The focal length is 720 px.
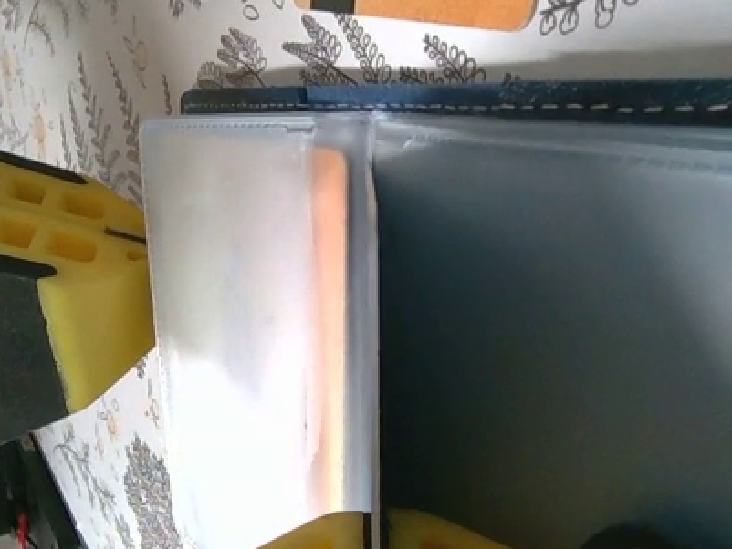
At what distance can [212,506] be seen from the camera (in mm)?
153

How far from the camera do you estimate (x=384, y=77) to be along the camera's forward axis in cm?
10.7

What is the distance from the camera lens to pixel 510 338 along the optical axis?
88 millimetres

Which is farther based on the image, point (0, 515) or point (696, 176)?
point (0, 515)

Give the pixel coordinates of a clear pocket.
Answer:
(260,314)

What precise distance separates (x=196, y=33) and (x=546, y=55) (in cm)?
9.8

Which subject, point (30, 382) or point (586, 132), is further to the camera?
point (30, 382)

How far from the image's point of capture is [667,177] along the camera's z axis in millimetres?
70

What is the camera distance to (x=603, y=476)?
8.0 cm

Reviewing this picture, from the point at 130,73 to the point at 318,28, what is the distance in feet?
0.31

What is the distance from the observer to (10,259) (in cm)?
13.9

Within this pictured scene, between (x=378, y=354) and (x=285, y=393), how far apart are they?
0.075ft

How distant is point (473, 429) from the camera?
0.316 ft

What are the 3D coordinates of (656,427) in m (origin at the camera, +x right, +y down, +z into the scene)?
(0.030, 0.016, 0.074)

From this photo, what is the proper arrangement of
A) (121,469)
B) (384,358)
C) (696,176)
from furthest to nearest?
(121,469), (384,358), (696,176)

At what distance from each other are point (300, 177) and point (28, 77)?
9.08 inches

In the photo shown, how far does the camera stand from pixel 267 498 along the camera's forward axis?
0.14m

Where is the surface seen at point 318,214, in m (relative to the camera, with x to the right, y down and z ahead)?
(-0.007, -0.009, 0.110)
